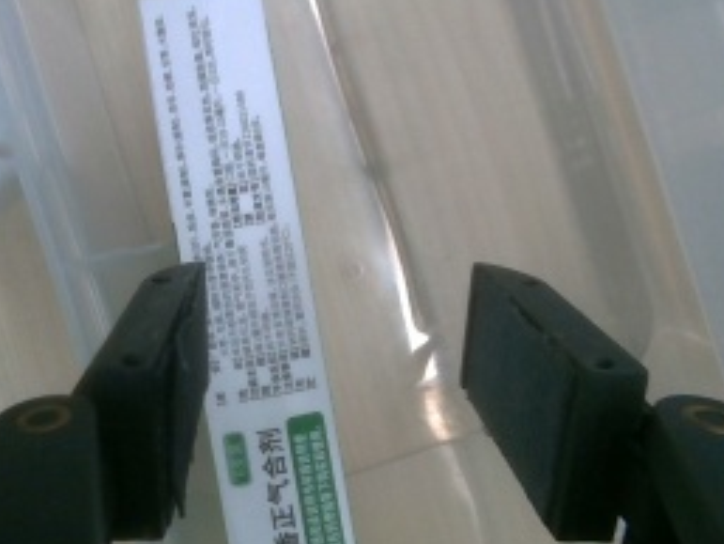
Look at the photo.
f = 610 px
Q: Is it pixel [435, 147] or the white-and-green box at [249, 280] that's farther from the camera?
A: pixel [435, 147]
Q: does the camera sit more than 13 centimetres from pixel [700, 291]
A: Yes
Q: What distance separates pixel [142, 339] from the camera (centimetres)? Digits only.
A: 7.5
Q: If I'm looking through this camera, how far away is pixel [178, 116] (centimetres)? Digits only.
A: 12.9
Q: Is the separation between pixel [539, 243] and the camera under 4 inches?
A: No
